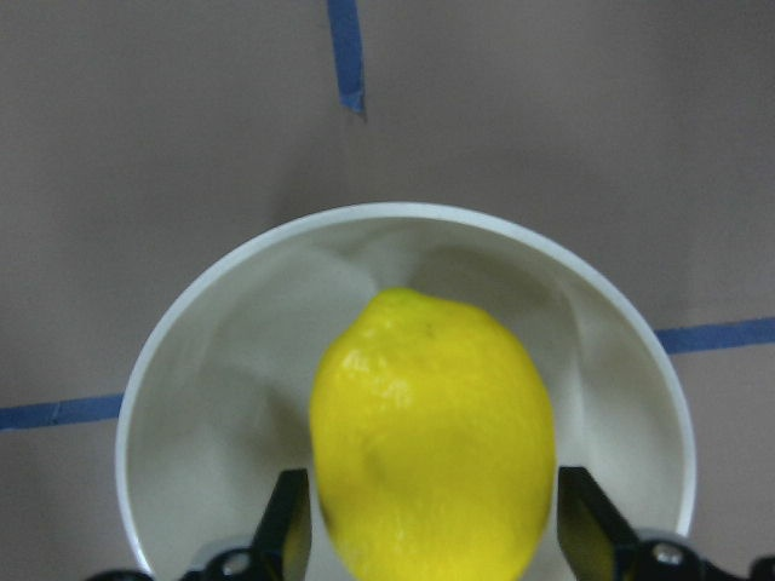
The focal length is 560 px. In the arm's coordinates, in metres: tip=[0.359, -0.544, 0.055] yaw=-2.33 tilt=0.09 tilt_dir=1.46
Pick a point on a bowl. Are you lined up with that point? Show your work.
Bowl: pixel (213, 410)
Going straight down, the gripper lands at: (432, 497)
Error right in the picture ≈ -0.070 m
Error up in the picture ≈ 0.017 m
Picture right, in the arm's axes = (cos(yaw), sin(yaw)) = (cos(-2.33), sin(-2.33)) = (-0.688, -0.725)
Picture up, in the arm's axes = (-sin(yaw), cos(yaw)) = (0.725, -0.688)
Move = error right × picture right + error up × picture up = -0.070 × (-0.688, -0.725) + 0.017 × (0.725, -0.688) = (0.060, 0.039) m
New position = tip + move = (0.359, -0.544) + (0.060, 0.039) = (0.419, -0.505) m
Length of the move = √(0.060² + 0.039²) = 0.072 m
Lined up (within 0.02 m)? 0.072 ≥ 0.02, so no
